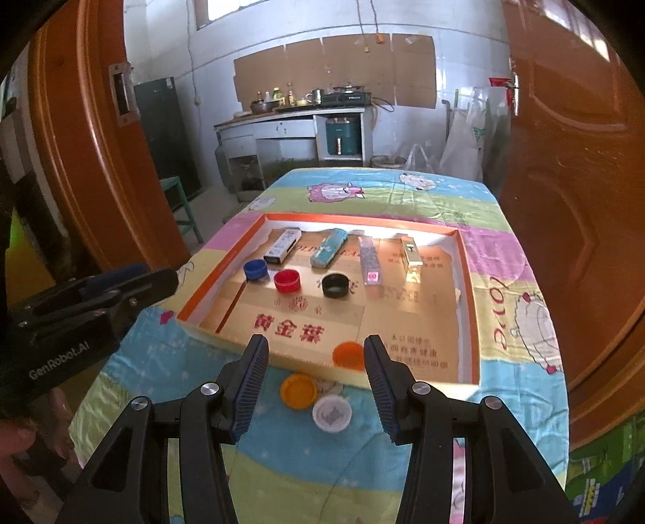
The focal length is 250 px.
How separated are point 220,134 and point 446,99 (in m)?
1.853

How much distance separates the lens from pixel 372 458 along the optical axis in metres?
0.150

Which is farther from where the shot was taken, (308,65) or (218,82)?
(218,82)

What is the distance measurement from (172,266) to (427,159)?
1.315 metres

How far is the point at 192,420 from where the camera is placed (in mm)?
57

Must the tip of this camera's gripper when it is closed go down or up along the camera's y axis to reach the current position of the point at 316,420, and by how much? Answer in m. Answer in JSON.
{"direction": "down", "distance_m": 0.077}

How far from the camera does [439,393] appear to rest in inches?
2.71

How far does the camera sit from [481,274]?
0.280m

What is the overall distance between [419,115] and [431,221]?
1.764 metres

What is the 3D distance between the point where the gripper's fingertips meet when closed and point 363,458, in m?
0.110

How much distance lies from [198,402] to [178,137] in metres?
2.970

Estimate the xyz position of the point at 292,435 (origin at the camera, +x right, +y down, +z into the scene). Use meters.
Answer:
(-0.020, 0.129, 0.172)

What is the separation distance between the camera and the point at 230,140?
1.736 m

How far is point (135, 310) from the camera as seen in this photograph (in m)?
0.110

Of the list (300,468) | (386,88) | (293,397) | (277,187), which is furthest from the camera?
(386,88)

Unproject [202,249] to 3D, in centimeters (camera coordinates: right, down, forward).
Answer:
(-19.5, -4.6, 39.0)

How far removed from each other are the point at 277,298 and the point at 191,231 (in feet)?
5.949

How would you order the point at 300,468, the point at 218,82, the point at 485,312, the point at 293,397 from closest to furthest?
the point at 300,468 < the point at 293,397 < the point at 485,312 < the point at 218,82

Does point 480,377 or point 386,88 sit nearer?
point 480,377

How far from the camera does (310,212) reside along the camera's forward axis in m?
0.445

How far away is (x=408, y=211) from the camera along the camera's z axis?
1.352ft

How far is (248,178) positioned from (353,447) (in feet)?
7.263

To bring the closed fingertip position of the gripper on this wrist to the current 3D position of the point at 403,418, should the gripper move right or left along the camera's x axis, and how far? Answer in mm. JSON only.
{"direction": "right", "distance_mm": 26}

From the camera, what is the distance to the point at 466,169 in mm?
1116

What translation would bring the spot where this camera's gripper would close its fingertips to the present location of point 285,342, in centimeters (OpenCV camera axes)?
(-3.4, 2.9, 11.3)

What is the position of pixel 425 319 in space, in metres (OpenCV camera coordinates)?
(0.111, 0.044, 0.239)

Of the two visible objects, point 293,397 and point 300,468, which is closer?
point 300,468
